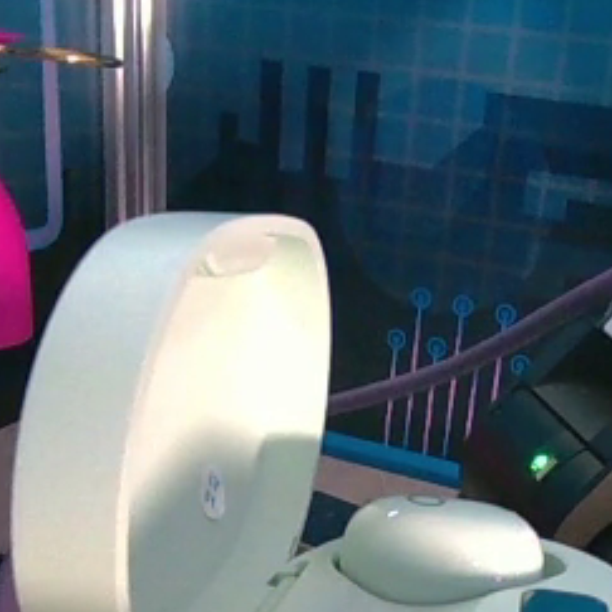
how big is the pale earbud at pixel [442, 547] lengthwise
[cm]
1.8 centimeters.
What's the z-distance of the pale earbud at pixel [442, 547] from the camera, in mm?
85 millimeters.
